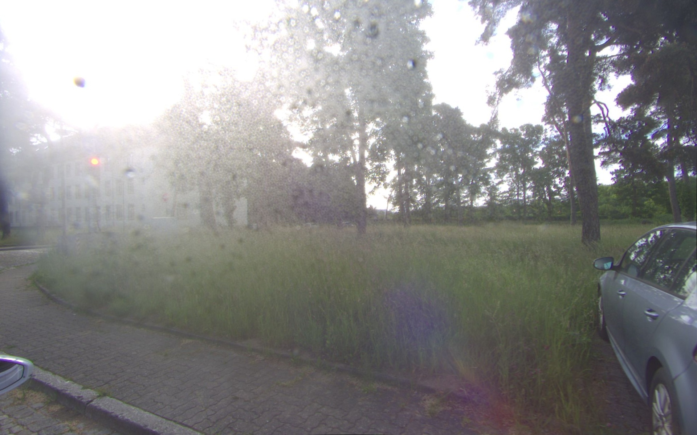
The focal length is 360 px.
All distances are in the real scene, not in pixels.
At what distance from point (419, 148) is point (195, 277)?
1652 centimetres

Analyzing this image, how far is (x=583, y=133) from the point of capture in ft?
34.4

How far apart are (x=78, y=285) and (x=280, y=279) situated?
450cm

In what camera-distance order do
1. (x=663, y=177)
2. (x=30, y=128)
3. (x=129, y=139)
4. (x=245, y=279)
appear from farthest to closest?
(x=30, y=128) > (x=129, y=139) > (x=663, y=177) > (x=245, y=279)

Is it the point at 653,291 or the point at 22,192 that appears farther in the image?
the point at 22,192

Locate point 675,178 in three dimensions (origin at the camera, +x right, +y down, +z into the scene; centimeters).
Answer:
(732, -98, 799)

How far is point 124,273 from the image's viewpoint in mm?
6530

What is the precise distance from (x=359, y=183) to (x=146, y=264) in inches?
586

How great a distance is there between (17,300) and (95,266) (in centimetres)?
146

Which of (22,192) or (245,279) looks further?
(22,192)

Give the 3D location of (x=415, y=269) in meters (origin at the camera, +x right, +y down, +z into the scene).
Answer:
(0.78, 0.52, 4.20)

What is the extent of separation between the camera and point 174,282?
5729mm

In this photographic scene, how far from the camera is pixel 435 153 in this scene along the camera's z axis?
50331 mm

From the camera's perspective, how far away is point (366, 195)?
806 inches

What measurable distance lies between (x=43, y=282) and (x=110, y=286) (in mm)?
3719

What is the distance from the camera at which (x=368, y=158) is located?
21093 mm

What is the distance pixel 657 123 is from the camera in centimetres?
927

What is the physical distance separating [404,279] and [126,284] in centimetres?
494

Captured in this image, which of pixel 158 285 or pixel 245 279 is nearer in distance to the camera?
pixel 245 279

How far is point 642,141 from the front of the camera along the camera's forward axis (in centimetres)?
944

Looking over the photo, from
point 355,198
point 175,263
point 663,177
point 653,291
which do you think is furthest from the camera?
point 355,198

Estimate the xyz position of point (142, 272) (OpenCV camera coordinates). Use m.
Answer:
(-3.55, 0.80, 6.13)

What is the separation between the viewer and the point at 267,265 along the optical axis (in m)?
5.25
